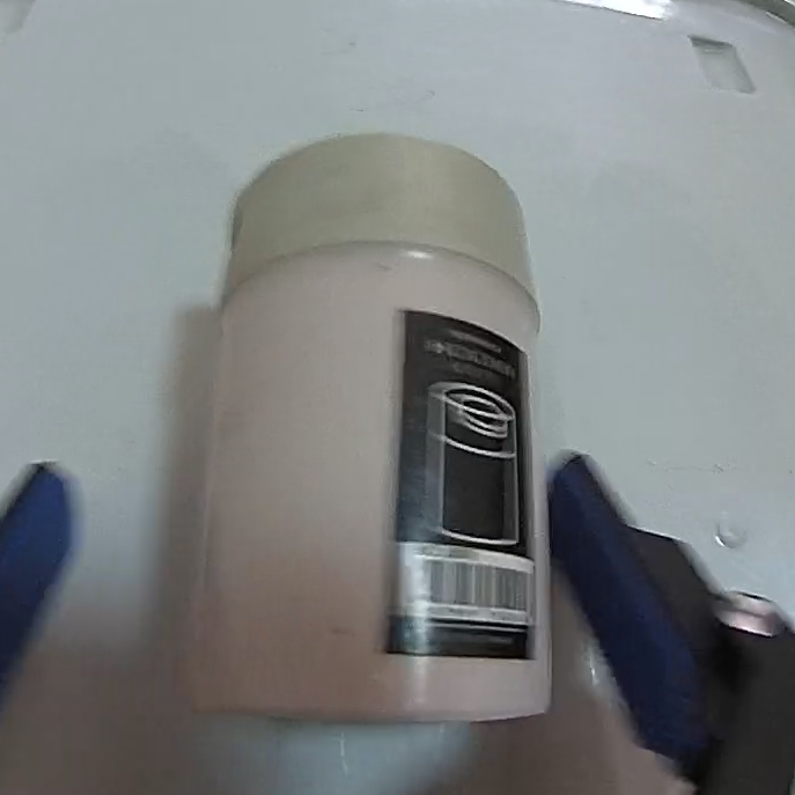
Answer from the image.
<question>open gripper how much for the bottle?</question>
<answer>From the image, the width of the bottle is estimated at 0.042 metres.</answer>
